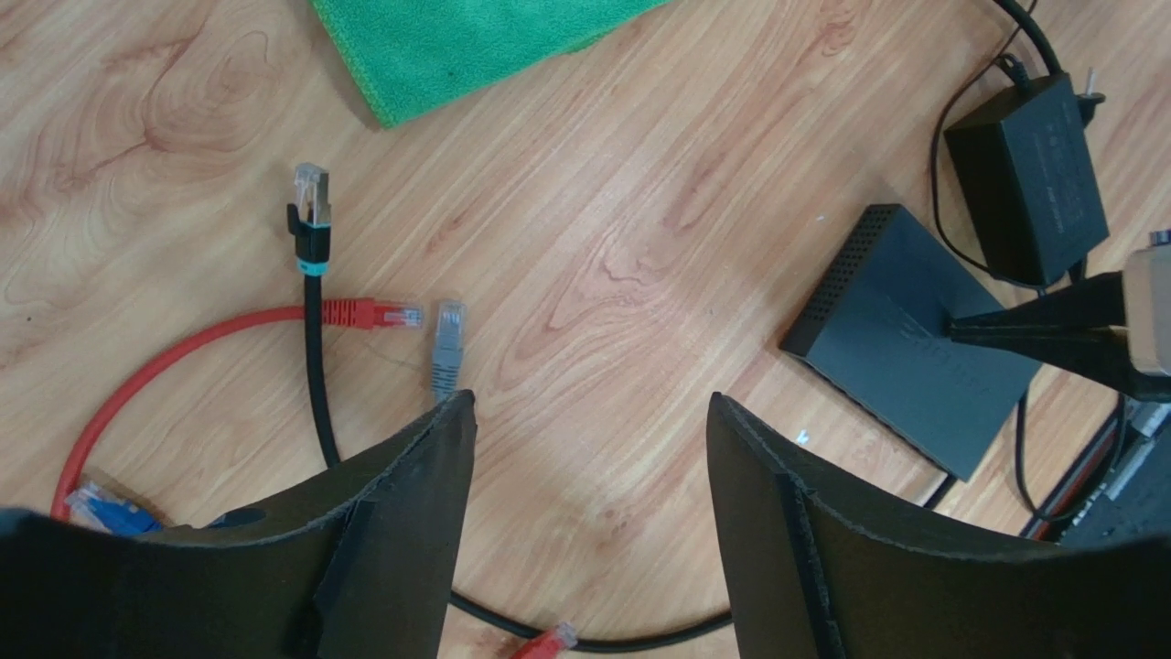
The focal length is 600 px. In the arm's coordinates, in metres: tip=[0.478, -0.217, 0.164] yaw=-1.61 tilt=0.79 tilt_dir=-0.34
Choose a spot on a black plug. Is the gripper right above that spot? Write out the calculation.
Black plug: at (311, 192)
Going straight down, the gripper lands at: (507, 336)
Offset right in the image ≈ -0.079 m
Offset up in the image ≈ 0.062 m
Image right, in the arm's axes = (cos(yaw), sin(yaw)) = (cos(-1.61), sin(-1.61)) = (-0.039, -0.999)
Image up, in the arm's axes = (-sin(yaw), cos(yaw)) = (0.999, -0.039)
Move = offset right · image right + offset up · image up = -0.079 · (-0.039, -0.999) + 0.062 · (0.999, -0.039) = (0.065, 0.077) m
Target = tip + move = (0.478, -0.217) + (0.065, 0.077) = (0.543, -0.140) m
Length of the move = √(0.065² + 0.077²) = 0.101 m
Lined up (within 0.02 m)? 0.101 ≥ 0.02, so no
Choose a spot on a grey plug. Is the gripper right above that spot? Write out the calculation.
Grey plug: at (449, 338)
Going straight down, the gripper lands at: (507, 336)
Offset right in the image ≈ -0.028 m
Offset up in the image ≈ 0.001 m
Image right, in the arm's axes = (cos(yaw), sin(yaw)) = (cos(-1.61), sin(-1.61)) = (-0.039, -0.999)
Image up, in the arm's axes = (-sin(yaw), cos(yaw)) = (0.999, -0.039)
Move = offset right · image right + offset up · image up = -0.028 · (-0.039, -0.999) + 0.001 · (0.999, -0.039) = (0.002, 0.028) m
Target = tip + move = (0.478, -0.217) + (0.002, 0.028) = (0.480, -0.189) m
Length of the move = √(0.002² + 0.028²) = 0.028 m
Lined up (within 0.02 m)? 0.028 ≥ 0.02, so no
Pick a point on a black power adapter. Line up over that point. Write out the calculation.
Black power adapter: at (1028, 179)
Going straight down, the gripper lands at: (507, 336)
Offset right in the image ≈ 0.287 m
Offset up in the image ≈ 0.084 m
Image right, in the arm's axes = (cos(yaw), sin(yaw)) = (cos(-1.61), sin(-1.61)) = (-0.039, -0.999)
Image up, in the arm's axes = (-sin(yaw), cos(yaw)) = (0.999, -0.039)
Move = offset right · image right + offset up · image up = 0.287 · (-0.039, -0.999) + 0.084 · (0.999, -0.039) = (0.073, -0.290) m
Target = tip + move = (0.478, -0.217) + (0.073, -0.290) = (0.551, -0.507) m
Length of the move = √(0.073² + (-0.290)²) = 0.299 m
Lined up before moving (within 0.02 m)? 0.299 ≥ 0.02, so no
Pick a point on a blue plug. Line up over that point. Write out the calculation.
Blue plug: at (102, 509)
Going straight down, the gripper lands at: (507, 336)
Offset right in the image ≈ -0.168 m
Offset up in the image ≈ -0.064 m
Image right, in the arm's axes = (cos(yaw), sin(yaw)) = (cos(-1.61), sin(-1.61)) = (-0.039, -0.999)
Image up, in the arm's axes = (-sin(yaw), cos(yaw)) = (0.999, -0.039)
Move = offset right · image right + offset up · image up = -0.168 · (-0.039, -0.999) + (-0.064) · (0.999, -0.039) = (-0.057, 0.170) m
Target = tip + move = (0.478, -0.217) + (-0.057, 0.170) = (0.421, -0.047) m
Length of the move = √((-0.057)² + 0.170²) = 0.179 m
Lined up before moving (within 0.02 m)? 0.179 ≥ 0.02, so no
